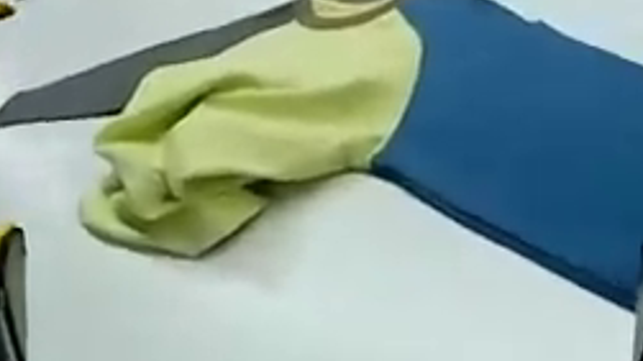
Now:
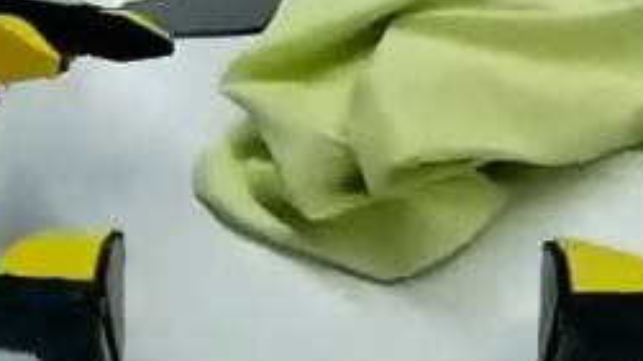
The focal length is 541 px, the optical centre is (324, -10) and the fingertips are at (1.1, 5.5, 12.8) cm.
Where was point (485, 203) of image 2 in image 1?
[249, 208]
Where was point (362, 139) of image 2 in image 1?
[170, 169]
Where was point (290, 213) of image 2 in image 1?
[136, 220]
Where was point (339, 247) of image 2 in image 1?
[165, 238]
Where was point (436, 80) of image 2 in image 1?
[210, 132]
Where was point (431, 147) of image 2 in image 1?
[201, 168]
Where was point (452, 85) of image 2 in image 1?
[220, 134]
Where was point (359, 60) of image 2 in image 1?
[180, 126]
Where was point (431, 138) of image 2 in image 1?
[203, 165]
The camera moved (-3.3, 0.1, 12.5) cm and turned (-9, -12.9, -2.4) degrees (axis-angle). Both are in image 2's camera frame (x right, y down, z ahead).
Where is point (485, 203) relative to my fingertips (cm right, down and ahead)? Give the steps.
Same point in image 1: (249, 208)
Lens distortion: too large to triangulate
Depth ≈ 15.6 cm
Right of the camera ≈ 5.1 cm
Down from the camera ≈ 6.7 cm
From the fingertips = (right, down, depth) - fingertips = (5.1, 6.7, 15.6) - (1.1, 5.5, 12.8) = (4.0, 1.2, 2.8) cm
If I closed now, would that point be between the fingertips? no
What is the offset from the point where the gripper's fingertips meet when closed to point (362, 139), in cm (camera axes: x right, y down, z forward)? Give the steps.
Same point in image 1: (170, 169)
Lens distortion: too large to triangulate
Depth ≈ 15.5 cm
Right of the camera = (x - centre x) · depth / focal length = (362 - 324) · 15.5 / 541 = 1.1 cm
Down from the camera = (y - centre y) · depth / focal length = (139 - (-10)) · 15.5 / 541 = 4.3 cm
From the fingertips = (right, down, depth) - fingertips = (1.1, 4.3, 15.5) - (1.1, 5.5, 12.8) = (0.0, -1.2, 2.7) cm
If I closed now, would that point be between the fingertips? no
